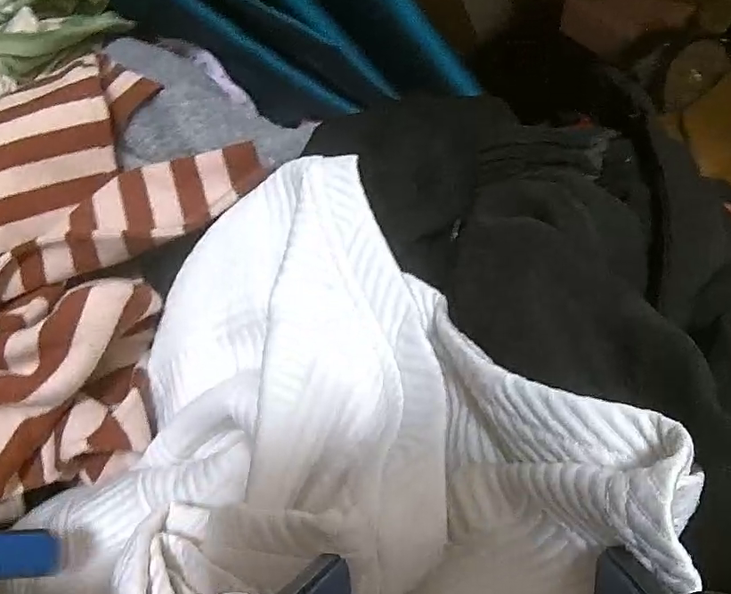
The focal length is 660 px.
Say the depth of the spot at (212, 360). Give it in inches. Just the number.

11.7

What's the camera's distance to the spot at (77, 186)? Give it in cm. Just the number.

36.9

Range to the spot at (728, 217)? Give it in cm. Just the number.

23.5

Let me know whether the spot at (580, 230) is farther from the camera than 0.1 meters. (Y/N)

Y.

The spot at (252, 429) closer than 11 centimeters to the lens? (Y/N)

N.

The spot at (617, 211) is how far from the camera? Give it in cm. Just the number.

21.9

